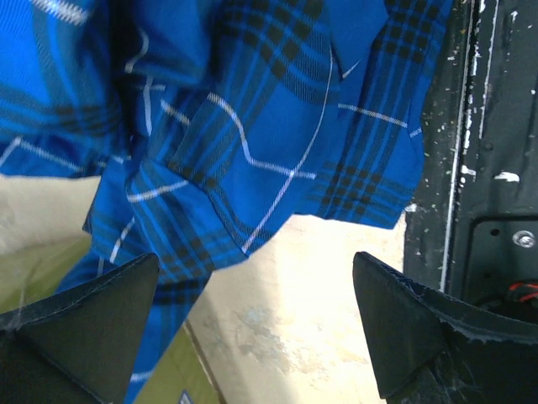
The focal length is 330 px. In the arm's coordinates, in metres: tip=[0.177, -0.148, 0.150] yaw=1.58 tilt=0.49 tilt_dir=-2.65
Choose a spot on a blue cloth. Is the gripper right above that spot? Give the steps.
Blue cloth: pixel (224, 118)
Where the gripper would land: (282, 207)
Offset right in the picture ≈ -0.032 m
Offset up in the picture ≈ 0.054 m
Picture right, in the arm's axes = (cos(yaw), sin(yaw)) = (cos(1.58), sin(1.58)) = (-0.009, 1.000)
Picture up, in the arm's axes = (-sin(yaw), cos(yaw)) = (-1.000, -0.009)
Move = offset right · picture right + offset up · picture up = -0.032 · (-0.009, 1.000) + 0.054 · (-1.000, -0.009) = (-0.054, -0.032) m
Goal = tip + move = (0.177, -0.148) + (-0.054, -0.032) = (0.123, -0.180) m
Length of the move = √((-0.054)² + (-0.032)²) = 0.063 m
Lined up (within 0.02 m)? 0.063 ≥ 0.02, so no
